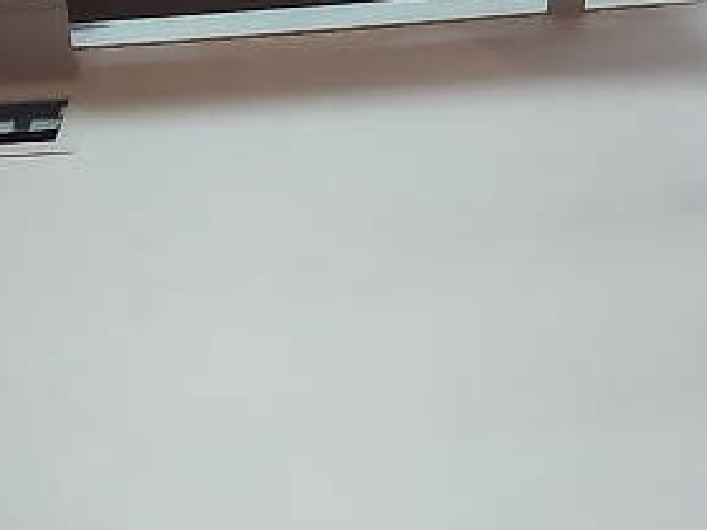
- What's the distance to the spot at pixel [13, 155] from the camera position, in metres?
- Its depth is about 0.653 m.
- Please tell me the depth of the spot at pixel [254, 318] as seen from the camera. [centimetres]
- Roughly 51.1 cm from the viewpoint.
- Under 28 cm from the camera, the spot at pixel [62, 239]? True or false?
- false
